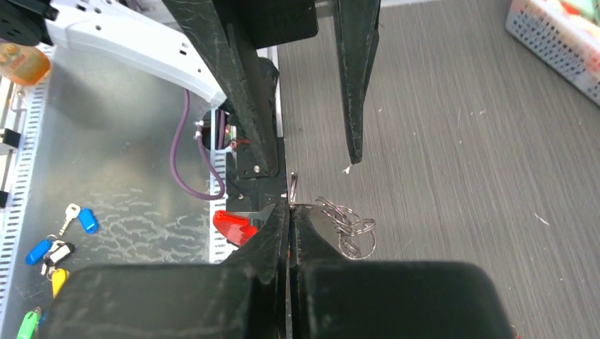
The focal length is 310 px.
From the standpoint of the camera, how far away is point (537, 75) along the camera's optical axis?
512 millimetres

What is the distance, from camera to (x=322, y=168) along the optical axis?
1.650 feet

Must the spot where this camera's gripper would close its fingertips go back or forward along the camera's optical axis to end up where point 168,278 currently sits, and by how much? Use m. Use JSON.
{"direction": "back", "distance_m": 0.115}

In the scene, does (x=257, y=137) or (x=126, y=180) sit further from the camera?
(x=126, y=180)

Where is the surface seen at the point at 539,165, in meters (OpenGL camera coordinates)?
(0.377, 0.012, -0.470)

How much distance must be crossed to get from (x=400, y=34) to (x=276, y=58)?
0.235 metres

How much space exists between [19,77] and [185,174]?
0.380 metres

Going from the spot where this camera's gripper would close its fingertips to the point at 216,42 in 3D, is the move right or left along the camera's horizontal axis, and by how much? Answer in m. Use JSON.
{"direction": "left", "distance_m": 0.030}

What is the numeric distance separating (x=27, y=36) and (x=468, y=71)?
61.4 cm

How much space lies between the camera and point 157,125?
0.556 meters

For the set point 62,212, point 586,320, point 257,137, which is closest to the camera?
point 257,137

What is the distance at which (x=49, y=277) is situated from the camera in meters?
0.489

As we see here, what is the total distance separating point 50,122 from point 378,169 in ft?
2.024

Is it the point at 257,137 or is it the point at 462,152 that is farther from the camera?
the point at 462,152

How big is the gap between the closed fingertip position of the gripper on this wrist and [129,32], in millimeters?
316

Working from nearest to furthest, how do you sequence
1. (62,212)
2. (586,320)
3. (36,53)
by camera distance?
1. (586,320)
2. (62,212)
3. (36,53)

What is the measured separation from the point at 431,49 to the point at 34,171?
75.3 centimetres

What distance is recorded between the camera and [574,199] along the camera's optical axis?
0.450 metres

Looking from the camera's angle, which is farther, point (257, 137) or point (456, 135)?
point (456, 135)

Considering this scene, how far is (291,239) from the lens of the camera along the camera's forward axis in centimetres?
10.0

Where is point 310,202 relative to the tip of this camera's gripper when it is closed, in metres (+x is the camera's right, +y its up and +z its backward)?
(0.026, -0.028, -0.340)

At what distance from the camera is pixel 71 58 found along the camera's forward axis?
2.037 feet

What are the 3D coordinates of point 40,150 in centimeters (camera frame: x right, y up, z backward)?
(-47.6, 4.3, -56.4)

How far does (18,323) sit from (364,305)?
2.175 feet

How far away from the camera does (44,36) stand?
0.323 meters

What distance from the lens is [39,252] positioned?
0.498 meters

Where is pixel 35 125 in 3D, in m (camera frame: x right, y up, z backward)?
(-0.502, 0.092, -0.581)
